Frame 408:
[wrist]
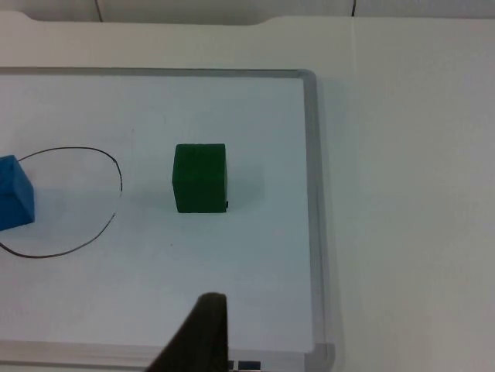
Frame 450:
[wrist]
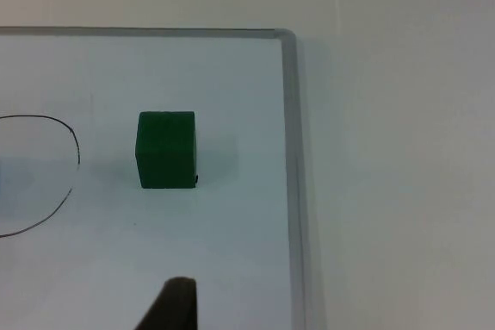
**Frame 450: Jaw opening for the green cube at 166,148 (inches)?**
2

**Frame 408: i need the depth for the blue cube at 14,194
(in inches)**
17

